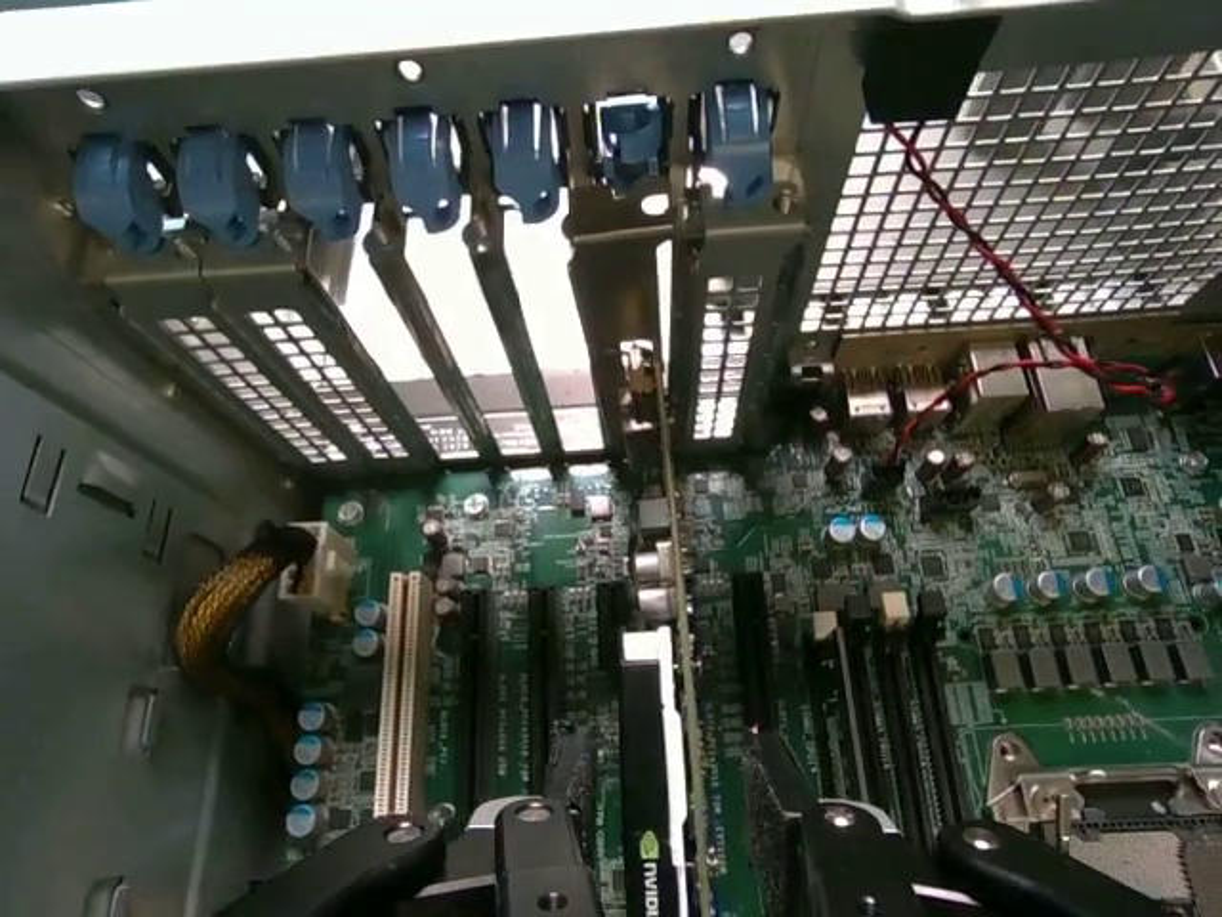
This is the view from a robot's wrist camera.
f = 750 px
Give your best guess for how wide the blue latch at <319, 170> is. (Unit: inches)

Maybe 0.5 in.

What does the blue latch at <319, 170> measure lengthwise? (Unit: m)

Probably 0.021 m.

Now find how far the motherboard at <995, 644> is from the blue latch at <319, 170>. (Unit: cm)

Roughly 21.3 cm in a straight line.

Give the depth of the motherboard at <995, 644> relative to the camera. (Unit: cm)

It's about 21.8 cm away.

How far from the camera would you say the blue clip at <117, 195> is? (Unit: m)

0.142 m, roughly.

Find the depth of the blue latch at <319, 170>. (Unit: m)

Roughly 0.140 m.

